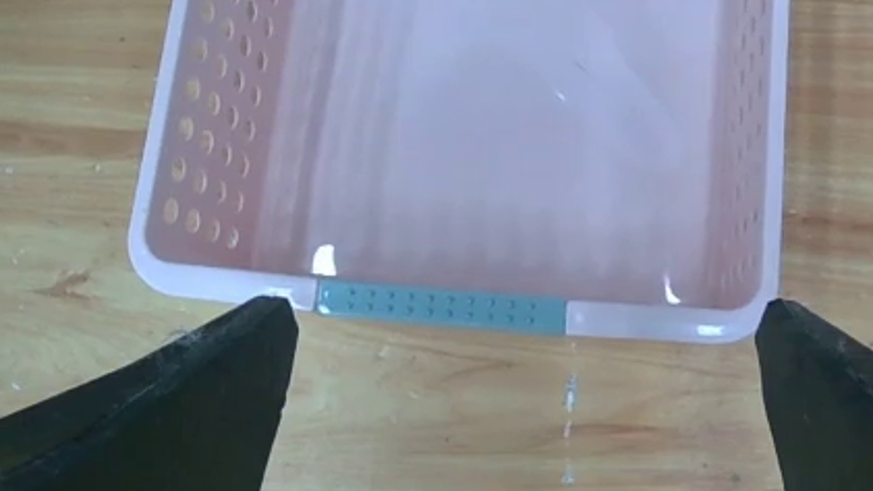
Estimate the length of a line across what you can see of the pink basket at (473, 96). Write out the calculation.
Physical size ~ 20.7 cm
Edges: (173, 6), (787, 29)
Apparent size = sqrt((787 - 173)**2 + (29 - 6)**2) = 614 px
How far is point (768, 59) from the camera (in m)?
0.293
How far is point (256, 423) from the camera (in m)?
0.133
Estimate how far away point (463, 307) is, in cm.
27.8
